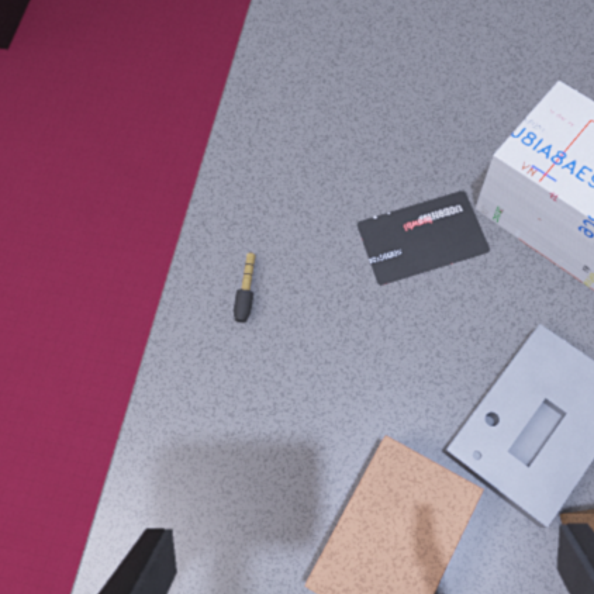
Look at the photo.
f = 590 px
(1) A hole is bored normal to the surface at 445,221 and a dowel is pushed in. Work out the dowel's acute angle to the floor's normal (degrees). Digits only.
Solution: 0
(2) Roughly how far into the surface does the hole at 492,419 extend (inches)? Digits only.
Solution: 0.7
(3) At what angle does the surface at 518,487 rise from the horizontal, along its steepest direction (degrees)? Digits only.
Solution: 0
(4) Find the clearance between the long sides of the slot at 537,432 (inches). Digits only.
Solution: 0.6
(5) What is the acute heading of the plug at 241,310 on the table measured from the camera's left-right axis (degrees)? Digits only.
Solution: 83
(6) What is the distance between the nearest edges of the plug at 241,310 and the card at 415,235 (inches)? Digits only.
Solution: 3.1
